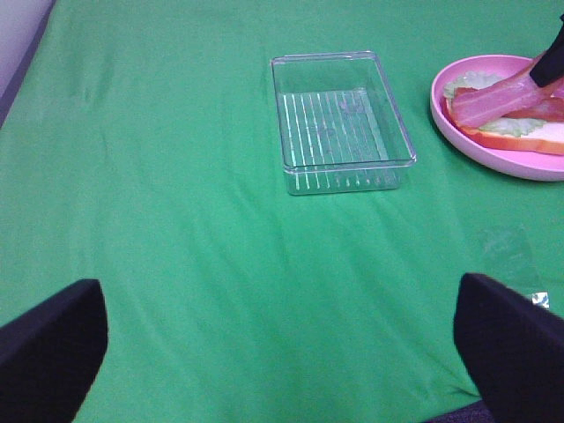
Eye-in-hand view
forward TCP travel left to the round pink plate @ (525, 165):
32.6 cm
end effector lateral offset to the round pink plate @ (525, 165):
25.7 cm to the right
